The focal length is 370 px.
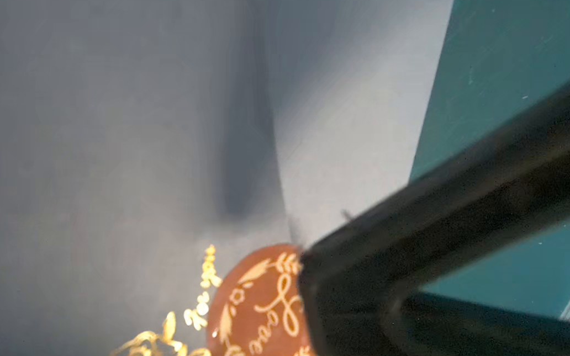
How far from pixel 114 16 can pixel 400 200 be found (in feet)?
0.155

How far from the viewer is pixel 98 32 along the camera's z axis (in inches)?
2.10

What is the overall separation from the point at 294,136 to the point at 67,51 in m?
0.045

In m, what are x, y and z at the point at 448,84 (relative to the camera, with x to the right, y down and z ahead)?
(0.053, -0.027, 0.124)

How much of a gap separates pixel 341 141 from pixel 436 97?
46 mm

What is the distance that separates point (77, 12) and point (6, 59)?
0.011m

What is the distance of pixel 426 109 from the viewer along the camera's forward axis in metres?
0.117

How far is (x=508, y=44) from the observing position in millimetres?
149

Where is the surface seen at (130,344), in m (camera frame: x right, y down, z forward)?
(-0.028, 0.029, 0.064)

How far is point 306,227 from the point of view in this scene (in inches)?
3.56

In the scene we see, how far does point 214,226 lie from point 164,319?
19mm

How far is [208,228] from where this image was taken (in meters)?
0.072

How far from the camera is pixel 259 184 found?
0.079 metres

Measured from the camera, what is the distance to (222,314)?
7.6 centimetres

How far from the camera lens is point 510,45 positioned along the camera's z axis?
0.495 feet

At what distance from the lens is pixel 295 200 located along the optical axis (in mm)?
86

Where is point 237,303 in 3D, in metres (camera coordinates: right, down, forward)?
(-0.010, 0.026, 0.078)

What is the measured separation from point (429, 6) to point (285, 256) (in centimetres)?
7.4
